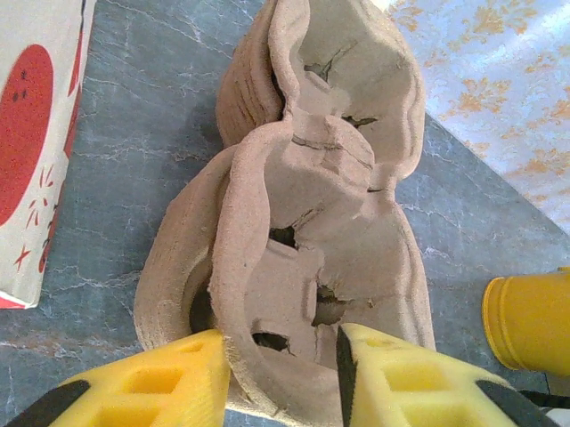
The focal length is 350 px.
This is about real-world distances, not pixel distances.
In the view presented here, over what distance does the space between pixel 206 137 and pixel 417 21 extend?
24.0 centimetres

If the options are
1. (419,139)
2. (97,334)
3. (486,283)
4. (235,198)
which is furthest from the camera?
(486,283)

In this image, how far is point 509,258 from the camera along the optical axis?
399mm

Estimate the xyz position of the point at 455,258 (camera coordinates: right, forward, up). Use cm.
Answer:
(17.2, 34.2, -4.3)

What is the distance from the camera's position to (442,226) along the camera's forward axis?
34.3cm

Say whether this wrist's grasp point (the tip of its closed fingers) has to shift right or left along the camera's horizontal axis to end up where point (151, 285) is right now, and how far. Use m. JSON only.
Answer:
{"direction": "left", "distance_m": 0.041}

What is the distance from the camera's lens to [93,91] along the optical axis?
0.646ft

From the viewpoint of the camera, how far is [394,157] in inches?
7.20

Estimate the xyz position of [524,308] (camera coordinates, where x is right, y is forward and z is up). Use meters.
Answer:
(0.224, 0.319, -0.086)

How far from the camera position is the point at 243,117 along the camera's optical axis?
166 mm

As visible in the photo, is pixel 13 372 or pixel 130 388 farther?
pixel 13 372

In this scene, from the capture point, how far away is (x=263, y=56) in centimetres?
15.3

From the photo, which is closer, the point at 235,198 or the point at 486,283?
the point at 235,198

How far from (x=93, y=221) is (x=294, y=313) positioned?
11.5 cm

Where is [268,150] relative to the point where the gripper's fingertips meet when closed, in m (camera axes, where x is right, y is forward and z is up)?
(-0.005, 0.027, 0.057)

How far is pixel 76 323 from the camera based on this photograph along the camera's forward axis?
16.7 centimetres

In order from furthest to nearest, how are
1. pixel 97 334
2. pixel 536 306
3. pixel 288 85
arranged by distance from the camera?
pixel 536 306, pixel 97 334, pixel 288 85

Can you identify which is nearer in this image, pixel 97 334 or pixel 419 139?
pixel 97 334

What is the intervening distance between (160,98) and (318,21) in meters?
0.105

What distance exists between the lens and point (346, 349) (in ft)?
0.261

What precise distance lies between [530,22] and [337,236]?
29.4cm

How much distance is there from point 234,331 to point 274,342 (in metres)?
0.060

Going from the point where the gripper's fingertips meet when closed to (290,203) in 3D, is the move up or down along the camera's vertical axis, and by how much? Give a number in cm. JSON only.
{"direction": "up", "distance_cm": 4.0}

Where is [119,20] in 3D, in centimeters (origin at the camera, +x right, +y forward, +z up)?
(-10.0, 21.5, 12.0)

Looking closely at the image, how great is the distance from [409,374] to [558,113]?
1.412ft

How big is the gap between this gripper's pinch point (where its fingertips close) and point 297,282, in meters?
0.064

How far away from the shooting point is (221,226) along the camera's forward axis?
9.5 cm
